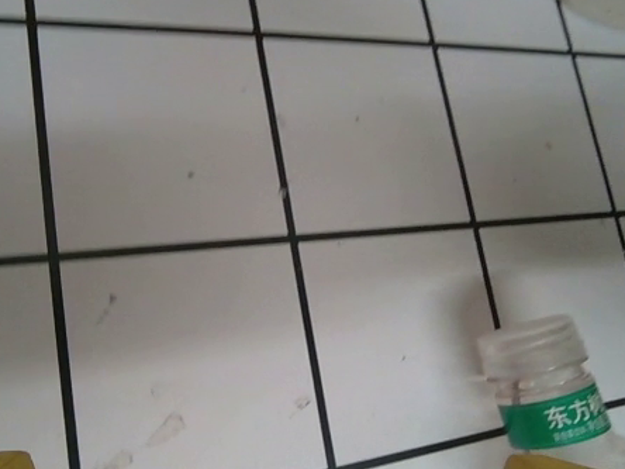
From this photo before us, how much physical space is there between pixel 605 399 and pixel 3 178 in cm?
30.2

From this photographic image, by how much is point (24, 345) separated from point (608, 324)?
287 millimetres

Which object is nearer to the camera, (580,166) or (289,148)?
(289,148)

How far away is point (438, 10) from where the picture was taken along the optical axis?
0.319 meters

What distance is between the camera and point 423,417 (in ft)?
0.814

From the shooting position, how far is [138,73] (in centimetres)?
23.9

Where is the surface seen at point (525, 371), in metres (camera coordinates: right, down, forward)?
(0.087, 0.056, 0.232)

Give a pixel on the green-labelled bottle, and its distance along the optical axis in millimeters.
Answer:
(546, 388), 228 millimeters

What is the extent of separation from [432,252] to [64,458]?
18.5 cm

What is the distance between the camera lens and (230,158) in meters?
0.245

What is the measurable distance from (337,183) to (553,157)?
13.8cm

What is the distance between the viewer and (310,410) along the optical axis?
228 millimetres

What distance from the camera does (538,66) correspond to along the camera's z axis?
13.35 inches

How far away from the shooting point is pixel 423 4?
1.039ft

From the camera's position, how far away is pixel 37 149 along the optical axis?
0.696ft

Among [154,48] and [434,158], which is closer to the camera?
[154,48]

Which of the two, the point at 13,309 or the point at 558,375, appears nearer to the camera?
the point at 13,309

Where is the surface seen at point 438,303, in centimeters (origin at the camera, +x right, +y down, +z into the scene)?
(5.9, 3.3, 26.8)
